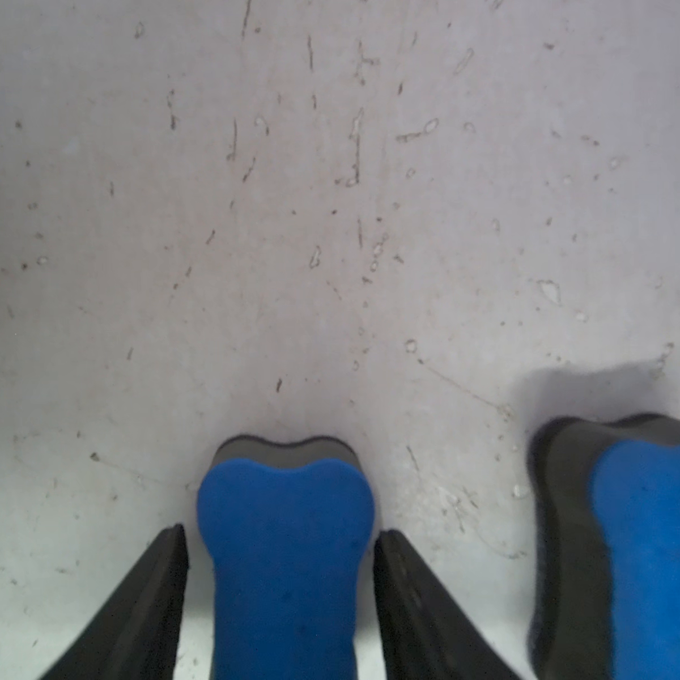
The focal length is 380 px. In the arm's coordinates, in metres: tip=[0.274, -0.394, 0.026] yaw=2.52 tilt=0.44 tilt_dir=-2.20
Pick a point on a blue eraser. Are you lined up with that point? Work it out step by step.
Blue eraser: pixel (284, 559)
Where the gripper would land: (285, 551)
Offset right in the image: about 0.000 m
Offset up in the image: about 0.007 m (measured parallel to the ground, though from here the point appears below the landing spot)
Image right, in the arm's axes = (cos(yaw), sin(yaw)) = (cos(2.52), sin(2.52)) = (-0.813, 0.582)
Image up, in the arm's axes = (-sin(yaw), cos(yaw)) = (-0.582, -0.813)
Move = offset right * image right + offset up * image up = 0.000 * (-0.813, 0.582) + 0.007 * (-0.582, -0.813) = (-0.004, -0.006) m
Goal = tip + move = (0.274, -0.394) + (-0.004, -0.006) = (0.270, -0.400) m
Distance to move = sqrt((-0.004)^2 + (-0.006)^2) = 0.007 m
Lined up (within 0.02 m)? 0.007 < 0.02, so yes
